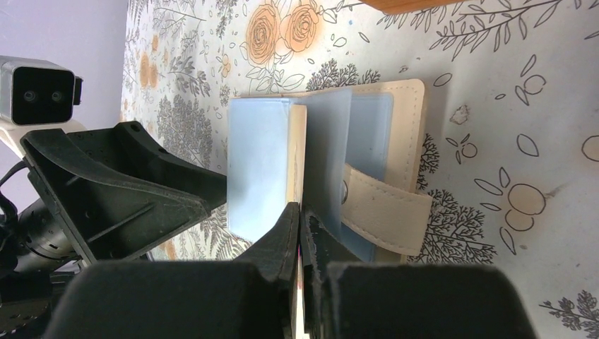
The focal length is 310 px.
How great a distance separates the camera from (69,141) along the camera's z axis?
0.644 ft

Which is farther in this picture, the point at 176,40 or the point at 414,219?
the point at 176,40

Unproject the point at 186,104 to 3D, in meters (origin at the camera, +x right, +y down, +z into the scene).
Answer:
(-0.117, -0.069, 0.307)

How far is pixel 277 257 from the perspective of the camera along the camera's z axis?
0.081m

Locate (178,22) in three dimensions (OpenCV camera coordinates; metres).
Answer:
(-0.128, -0.155, 0.312)

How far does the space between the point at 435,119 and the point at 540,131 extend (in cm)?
3.5

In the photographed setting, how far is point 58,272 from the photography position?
0.354 meters

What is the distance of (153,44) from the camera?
0.374 m

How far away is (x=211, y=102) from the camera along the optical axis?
26.6 cm

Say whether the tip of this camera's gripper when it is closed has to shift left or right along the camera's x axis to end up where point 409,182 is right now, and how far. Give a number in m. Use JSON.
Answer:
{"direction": "right", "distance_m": 0.044}

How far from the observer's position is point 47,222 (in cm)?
22.2

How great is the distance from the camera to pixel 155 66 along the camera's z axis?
376 mm

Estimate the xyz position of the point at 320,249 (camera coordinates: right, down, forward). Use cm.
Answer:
(0.5, 2.2, 8.7)

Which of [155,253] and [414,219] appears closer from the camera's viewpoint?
[414,219]

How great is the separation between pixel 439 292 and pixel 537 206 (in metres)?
0.092

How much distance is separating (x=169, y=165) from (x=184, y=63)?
0.130 meters

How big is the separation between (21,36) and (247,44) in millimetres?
440

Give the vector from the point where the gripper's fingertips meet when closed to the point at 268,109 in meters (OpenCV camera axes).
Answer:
(-0.020, -0.058, 0.040)

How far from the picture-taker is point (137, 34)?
0.424m

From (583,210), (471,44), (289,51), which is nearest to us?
(583,210)

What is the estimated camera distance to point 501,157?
106 mm

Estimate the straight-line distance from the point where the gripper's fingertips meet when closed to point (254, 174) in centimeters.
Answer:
6.2

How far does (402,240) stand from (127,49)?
0.519 meters

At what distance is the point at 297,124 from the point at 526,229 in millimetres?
91

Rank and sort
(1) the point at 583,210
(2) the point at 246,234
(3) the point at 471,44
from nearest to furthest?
(1) the point at 583,210 < (3) the point at 471,44 < (2) the point at 246,234

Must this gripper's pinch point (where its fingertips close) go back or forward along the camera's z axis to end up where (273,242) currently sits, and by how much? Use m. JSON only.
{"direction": "back", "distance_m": 0.056}
